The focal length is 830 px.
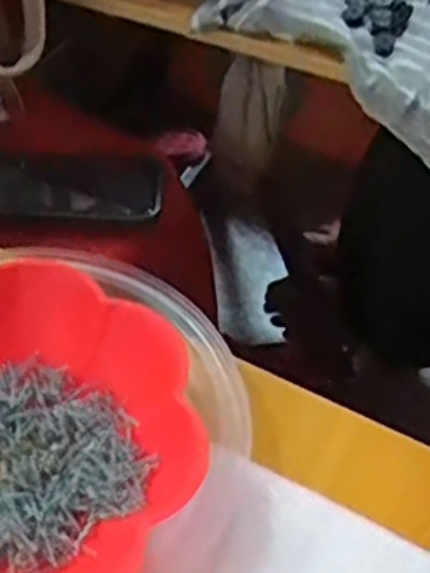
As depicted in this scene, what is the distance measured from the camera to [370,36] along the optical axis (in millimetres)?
624

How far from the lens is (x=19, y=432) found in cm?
42.6

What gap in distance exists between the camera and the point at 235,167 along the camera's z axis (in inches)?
34.90

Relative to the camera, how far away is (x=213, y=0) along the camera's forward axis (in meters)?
0.64

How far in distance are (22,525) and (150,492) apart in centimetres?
6.4

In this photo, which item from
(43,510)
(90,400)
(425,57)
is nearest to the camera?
(43,510)

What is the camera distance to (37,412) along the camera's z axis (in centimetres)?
43.4

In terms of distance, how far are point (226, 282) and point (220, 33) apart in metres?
0.54

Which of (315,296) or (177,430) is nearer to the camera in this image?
(177,430)

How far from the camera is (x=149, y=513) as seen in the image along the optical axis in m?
0.38

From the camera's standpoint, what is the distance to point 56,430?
42.6 cm

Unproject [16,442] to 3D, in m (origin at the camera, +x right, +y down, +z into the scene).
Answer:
(-0.103, 0.081, 0.422)

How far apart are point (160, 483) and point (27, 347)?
0.12 metres

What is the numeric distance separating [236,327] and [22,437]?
0.70 metres

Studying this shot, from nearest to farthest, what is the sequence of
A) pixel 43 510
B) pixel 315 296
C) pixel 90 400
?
pixel 43 510 → pixel 90 400 → pixel 315 296

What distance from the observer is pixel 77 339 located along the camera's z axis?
0.46m

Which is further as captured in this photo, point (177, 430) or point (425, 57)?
point (425, 57)

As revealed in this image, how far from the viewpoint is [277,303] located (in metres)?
1.02

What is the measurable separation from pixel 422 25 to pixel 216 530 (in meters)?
0.40

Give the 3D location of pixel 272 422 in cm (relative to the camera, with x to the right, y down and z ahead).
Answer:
(3.1, 7.6, 46.8)

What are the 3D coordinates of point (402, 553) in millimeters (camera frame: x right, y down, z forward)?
(91, 132, 413)

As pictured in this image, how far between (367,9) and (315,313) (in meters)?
0.40
